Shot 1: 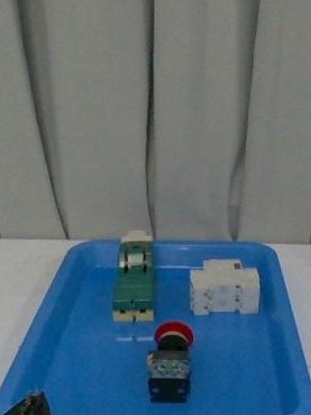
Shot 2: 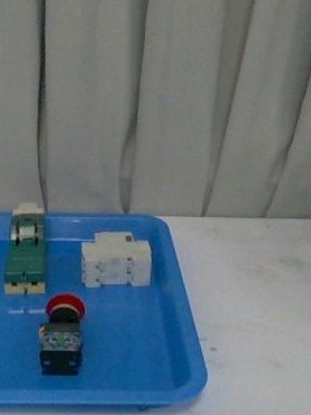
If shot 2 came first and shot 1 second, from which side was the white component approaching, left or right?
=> Left
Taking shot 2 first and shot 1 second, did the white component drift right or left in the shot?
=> Right
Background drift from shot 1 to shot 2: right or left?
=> Left
